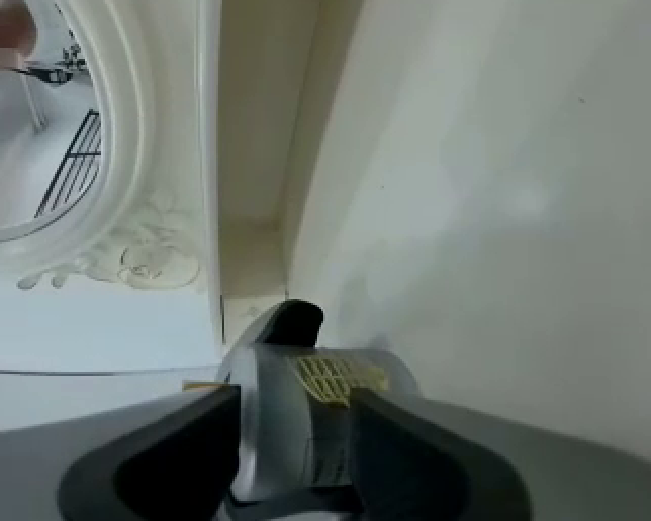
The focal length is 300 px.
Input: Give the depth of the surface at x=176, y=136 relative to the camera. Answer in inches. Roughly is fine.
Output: 10
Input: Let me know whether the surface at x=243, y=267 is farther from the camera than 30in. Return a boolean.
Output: False
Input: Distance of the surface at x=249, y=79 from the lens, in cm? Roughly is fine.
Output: 24
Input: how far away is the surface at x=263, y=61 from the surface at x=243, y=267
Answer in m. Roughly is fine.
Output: 0.22
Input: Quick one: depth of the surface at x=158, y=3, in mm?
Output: 165
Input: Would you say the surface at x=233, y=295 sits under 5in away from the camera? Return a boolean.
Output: False
